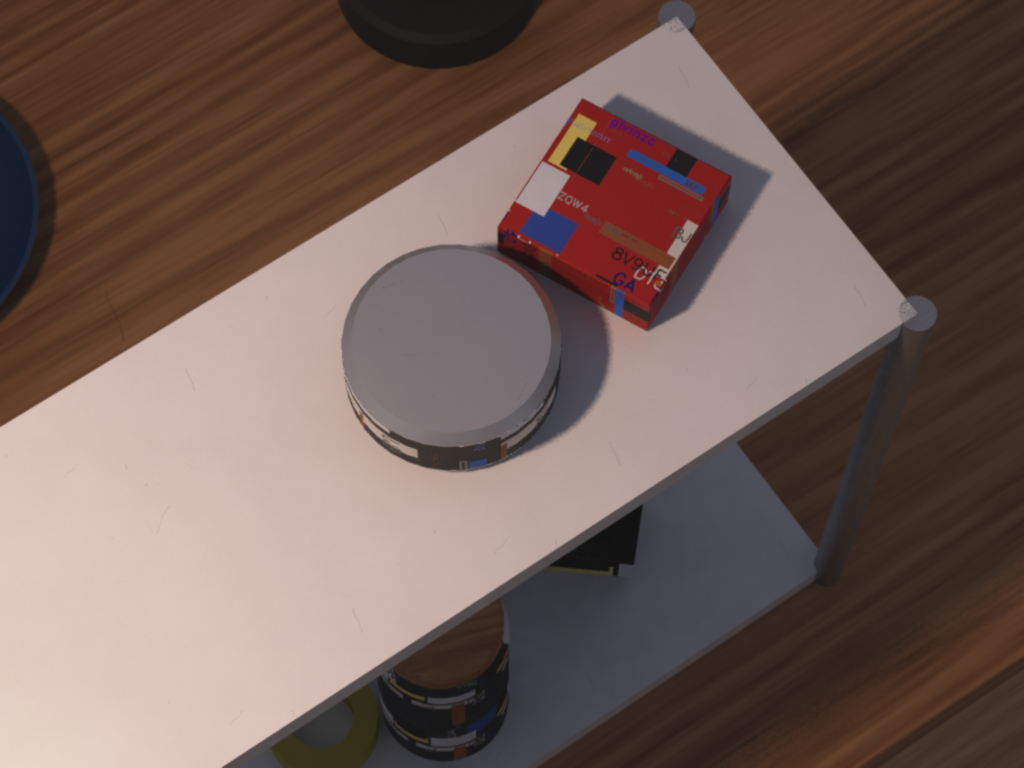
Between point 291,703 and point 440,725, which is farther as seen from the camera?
point 440,725

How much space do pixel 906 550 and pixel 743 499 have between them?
8.8cm

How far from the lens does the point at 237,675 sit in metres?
1.040

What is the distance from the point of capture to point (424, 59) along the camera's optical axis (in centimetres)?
149.9

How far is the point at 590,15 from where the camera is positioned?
5.006 ft

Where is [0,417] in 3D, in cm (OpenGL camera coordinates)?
(-26.7, -1.8, -143.2)

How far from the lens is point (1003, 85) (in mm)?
1510

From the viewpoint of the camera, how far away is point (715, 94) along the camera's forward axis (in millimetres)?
1137

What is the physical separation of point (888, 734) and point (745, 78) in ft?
1.235

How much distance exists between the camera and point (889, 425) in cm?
119.2

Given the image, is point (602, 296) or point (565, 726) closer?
point (602, 296)

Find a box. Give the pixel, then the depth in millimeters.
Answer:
(613,214), 1088 millimeters

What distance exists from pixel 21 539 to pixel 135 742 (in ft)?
0.308

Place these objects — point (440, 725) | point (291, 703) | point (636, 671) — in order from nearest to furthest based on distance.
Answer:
point (291, 703) → point (440, 725) → point (636, 671)

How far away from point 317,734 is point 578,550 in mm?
158

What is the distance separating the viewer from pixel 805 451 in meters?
1.427

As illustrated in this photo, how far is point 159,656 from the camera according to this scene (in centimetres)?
104.3

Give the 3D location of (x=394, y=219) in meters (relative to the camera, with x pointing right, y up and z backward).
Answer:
(-0.048, 0.067, -1.114)
